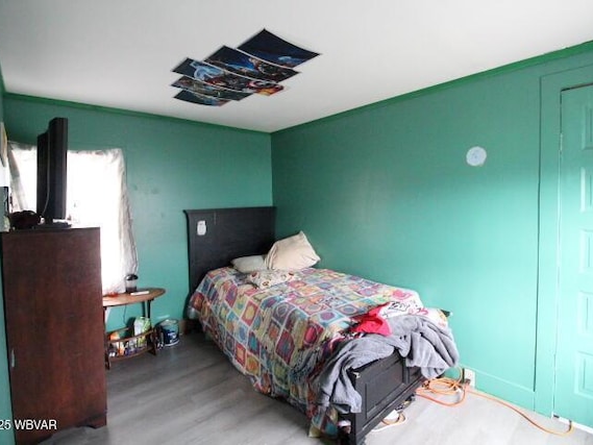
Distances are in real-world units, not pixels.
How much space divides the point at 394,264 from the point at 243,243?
1.91m

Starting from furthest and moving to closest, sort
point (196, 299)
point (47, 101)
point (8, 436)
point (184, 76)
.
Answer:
point (196, 299) > point (47, 101) > point (184, 76) > point (8, 436)

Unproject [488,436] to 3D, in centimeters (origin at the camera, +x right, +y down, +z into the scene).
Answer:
(118, 131, 188)

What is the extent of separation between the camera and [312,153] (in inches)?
145

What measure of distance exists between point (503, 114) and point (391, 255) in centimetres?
142

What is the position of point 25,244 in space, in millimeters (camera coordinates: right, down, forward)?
(-1529, 124, 1798)

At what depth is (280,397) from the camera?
7.63ft

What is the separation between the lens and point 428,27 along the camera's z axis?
1682 mm

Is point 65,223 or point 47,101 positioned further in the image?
point 47,101

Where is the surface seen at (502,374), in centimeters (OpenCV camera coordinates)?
(150, 111, 223)

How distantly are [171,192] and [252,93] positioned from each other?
4.76 ft

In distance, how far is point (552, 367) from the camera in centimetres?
201

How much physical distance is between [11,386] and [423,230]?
9.60 ft

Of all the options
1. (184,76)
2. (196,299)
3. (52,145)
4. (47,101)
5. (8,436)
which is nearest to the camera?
(8,436)

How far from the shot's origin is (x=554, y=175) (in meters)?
1.98

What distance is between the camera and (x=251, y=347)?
2565 mm

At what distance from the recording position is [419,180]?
269 centimetres

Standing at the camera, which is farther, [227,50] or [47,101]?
[47,101]

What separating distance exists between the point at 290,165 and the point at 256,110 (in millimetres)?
961

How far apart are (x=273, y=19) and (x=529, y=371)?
2.74 m

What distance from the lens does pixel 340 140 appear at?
132 inches

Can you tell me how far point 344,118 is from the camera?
3.30 meters
